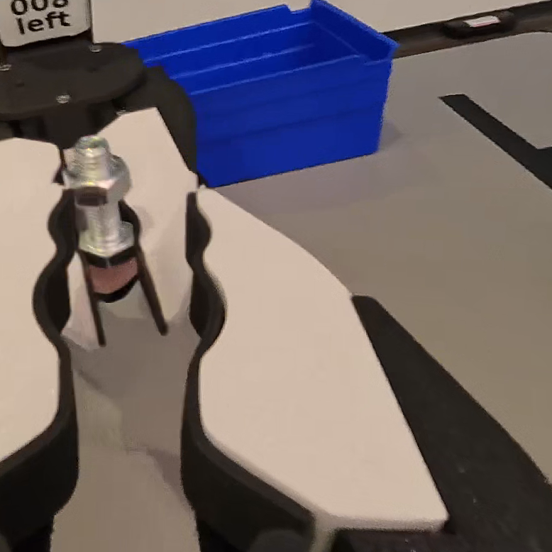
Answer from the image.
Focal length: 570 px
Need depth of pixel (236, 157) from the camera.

0.526 m

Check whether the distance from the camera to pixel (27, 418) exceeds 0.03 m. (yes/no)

yes

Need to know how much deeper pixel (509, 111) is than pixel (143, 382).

0.259 m

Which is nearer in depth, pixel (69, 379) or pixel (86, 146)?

pixel (69, 379)

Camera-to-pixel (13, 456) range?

0.063 m

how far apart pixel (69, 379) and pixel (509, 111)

0.619 m

